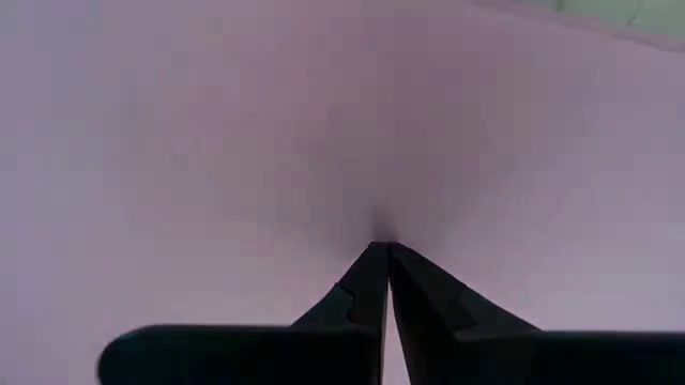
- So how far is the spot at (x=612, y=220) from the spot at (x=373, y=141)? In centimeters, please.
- 7.5 centimetres.
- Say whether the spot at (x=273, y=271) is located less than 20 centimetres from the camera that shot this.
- Yes.
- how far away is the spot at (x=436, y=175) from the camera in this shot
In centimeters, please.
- 9.6 centimetres.
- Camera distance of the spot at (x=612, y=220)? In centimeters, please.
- 10.1 centimetres.
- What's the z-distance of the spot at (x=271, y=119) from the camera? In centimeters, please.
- 9.0 centimetres.
